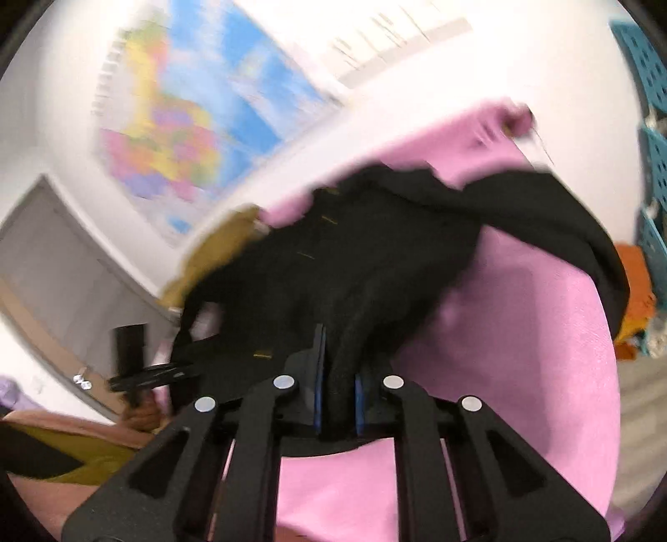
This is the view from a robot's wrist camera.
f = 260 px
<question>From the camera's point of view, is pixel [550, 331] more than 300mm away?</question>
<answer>No.</answer>
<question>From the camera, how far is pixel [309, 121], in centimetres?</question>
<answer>43.1</answer>
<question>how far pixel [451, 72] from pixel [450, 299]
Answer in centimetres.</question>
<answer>36.2</answer>
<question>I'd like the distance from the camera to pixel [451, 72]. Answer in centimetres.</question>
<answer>29.2</answer>
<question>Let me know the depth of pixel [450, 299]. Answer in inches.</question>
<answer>8.6</answer>
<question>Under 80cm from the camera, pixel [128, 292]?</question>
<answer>No.</answer>
